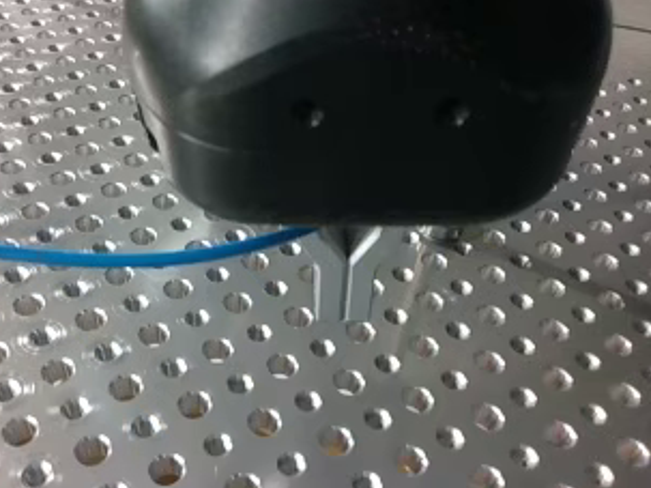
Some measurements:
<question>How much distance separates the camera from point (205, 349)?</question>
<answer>~0.192 meters</answer>
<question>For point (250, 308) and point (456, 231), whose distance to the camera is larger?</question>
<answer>point (456, 231)</answer>
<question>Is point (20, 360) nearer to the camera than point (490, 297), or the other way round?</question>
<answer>point (20, 360)</answer>
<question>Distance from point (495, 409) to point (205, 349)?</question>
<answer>~0.086 meters</answer>
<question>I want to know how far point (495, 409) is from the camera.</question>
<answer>~0.189 meters</answer>
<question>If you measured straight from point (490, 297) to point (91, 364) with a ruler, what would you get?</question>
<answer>~0.130 meters</answer>
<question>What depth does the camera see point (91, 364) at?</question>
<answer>~0.183 meters</answer>
